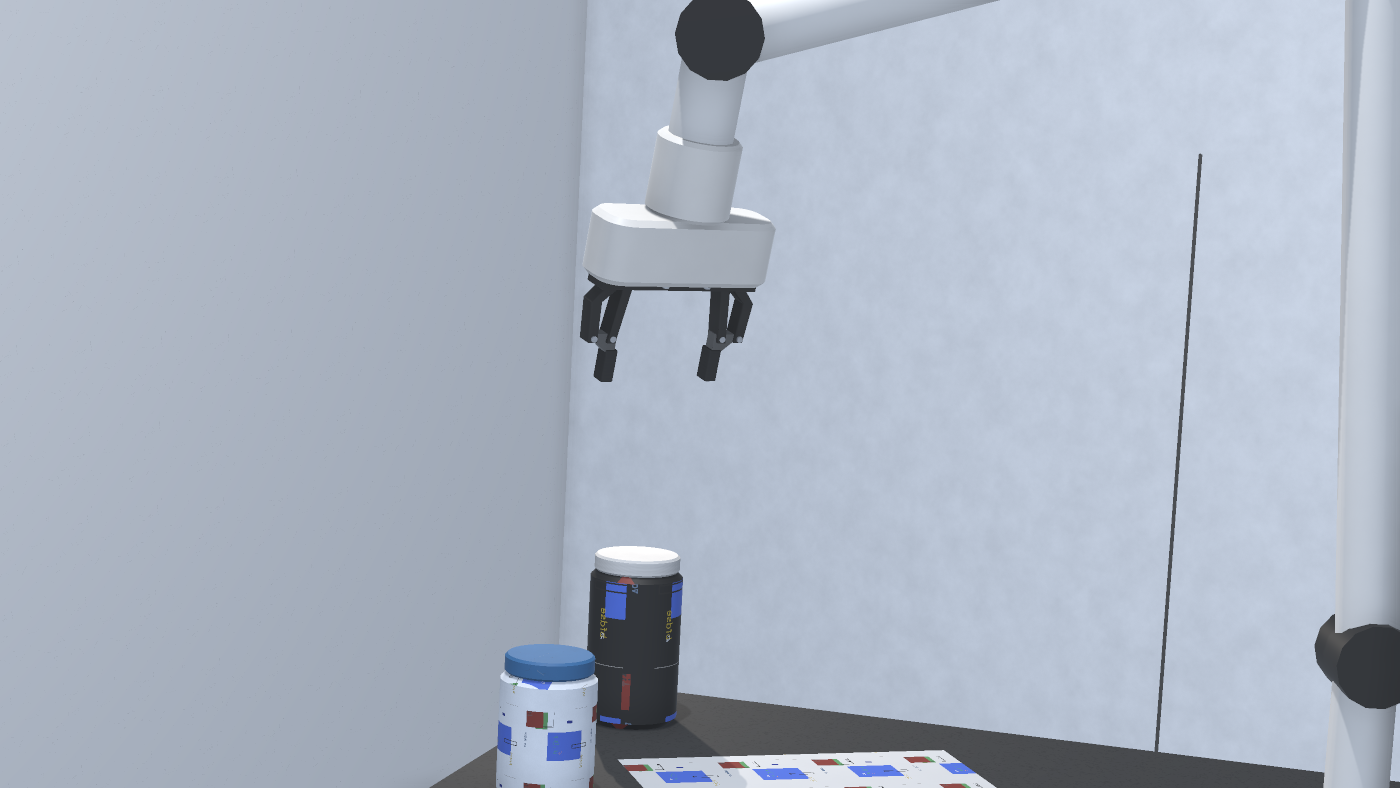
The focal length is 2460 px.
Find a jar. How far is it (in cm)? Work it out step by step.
Position in the image: (635, 635)
Edges: (629, 729), (638, 546)
Size in the image = √((638 - 629)² + (729 - 546)²) = 183 px
Real size ≈ 16.2 cm
Depth = focal length × real size / size in the image = 2460 × 16.2 / 183 = 217.8 cm
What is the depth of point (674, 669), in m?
2.200
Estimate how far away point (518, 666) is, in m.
1.934
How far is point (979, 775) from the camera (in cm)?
209.4
